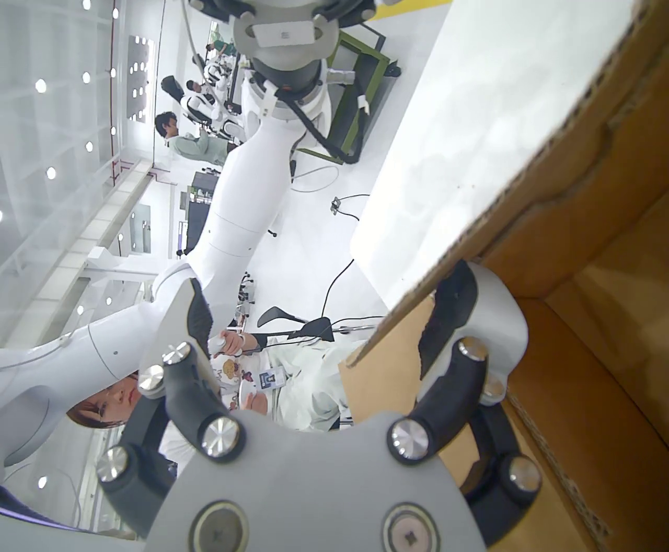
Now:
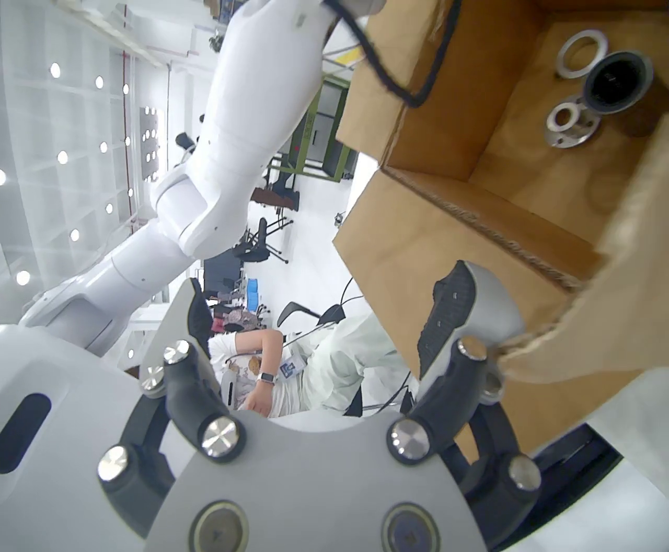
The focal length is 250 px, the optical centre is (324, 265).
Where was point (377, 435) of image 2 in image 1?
on the gripper
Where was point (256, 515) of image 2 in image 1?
on the gripper
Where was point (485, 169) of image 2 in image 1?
[579, 303]
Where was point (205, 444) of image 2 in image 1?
on the gripper
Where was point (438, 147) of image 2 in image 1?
[534, 280]
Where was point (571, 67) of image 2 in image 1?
out of view
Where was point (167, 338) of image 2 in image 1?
on the gripper
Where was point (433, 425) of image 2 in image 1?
on the gripper
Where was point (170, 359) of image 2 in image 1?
on the gripper
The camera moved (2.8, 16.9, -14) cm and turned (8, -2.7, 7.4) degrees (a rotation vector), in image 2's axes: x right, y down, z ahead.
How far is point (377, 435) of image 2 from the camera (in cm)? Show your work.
Match in image 1: it moves with the camera, so can't triangulate
Estimated depth ≈ 5.8 cm
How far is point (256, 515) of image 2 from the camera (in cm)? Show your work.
Match in image 1: it moves with the camera, so can't triangulate
Estimated depth ≈ 4.6 cm
